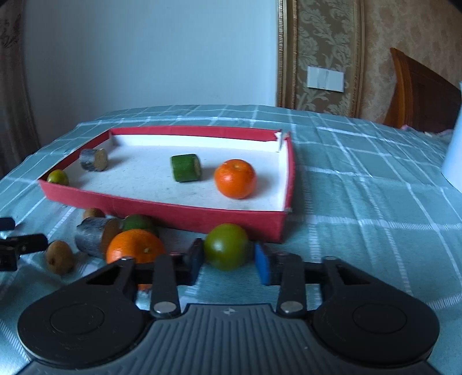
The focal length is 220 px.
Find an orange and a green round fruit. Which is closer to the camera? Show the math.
Orange: pixel (234, 177), depth ~ 21.2 cm
Green round fruit: pixel (225, 245), depth ~ 13.2 cm
Compare the depths: 13.2 < 21.2
Answer: green round fruit
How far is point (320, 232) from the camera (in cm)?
18.8
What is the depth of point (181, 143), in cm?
34.2
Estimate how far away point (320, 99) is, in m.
0.787
